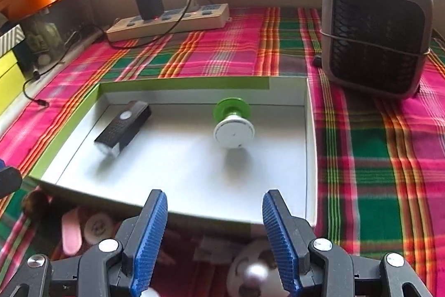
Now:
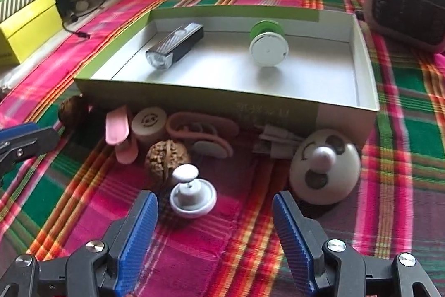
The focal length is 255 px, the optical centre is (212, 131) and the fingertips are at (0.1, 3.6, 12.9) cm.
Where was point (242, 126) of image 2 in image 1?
[183, 234]
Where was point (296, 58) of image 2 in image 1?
[241, 140]
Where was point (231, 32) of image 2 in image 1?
[180, 104]
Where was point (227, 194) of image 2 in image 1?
out of view
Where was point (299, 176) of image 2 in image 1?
[234, 289]
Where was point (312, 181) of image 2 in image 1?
[246, 294]
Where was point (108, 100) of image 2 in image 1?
[63, 196]
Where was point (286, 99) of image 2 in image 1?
[217, 220]
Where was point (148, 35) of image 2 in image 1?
[99, 110]
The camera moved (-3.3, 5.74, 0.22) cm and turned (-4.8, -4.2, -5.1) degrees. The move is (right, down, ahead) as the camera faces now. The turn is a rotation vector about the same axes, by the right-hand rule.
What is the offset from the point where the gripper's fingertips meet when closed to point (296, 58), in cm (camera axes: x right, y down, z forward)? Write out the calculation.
In image 1: (241, 140)
Lens distortion: too large to triangulate
Depth by eye ≈ 22.3 cm
Right of the camera ≈ 7.9 cm
Down from the camera ≈ -6.8 cm
From the fingertips = (right, down, depth) − fingertips = (7.9, -6.8, 22.3) − (0.1, 3.6, 12.9) = (7.8, -10.4, 9.4) cm
Between the fingers? no
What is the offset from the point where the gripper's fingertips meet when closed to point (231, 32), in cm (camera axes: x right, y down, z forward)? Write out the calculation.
In image 1: (180, 104)
Lens distortion: too large to triangulate
Depth by eye ≈ 27.3 cm
Right of the camera ≈ 2.1 cm
Down from the camera ≈ -11.2 cm
From the fingertips = (right, down, depth) − fingertips = (2.1, -11.2, 27.3) − (0.1, 3.6, 12.9) = (2.0, -14.8, 14.4) cm
Between the fingers? no
